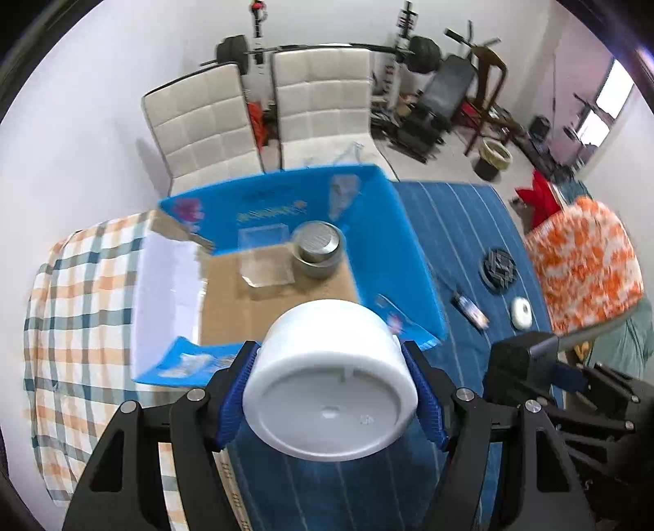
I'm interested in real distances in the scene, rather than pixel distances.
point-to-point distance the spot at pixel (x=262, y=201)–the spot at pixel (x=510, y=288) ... 40.8 centimetres
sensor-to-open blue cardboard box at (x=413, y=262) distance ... 24.0 centimetres
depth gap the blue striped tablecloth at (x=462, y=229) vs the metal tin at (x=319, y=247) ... 9.9 centimetres
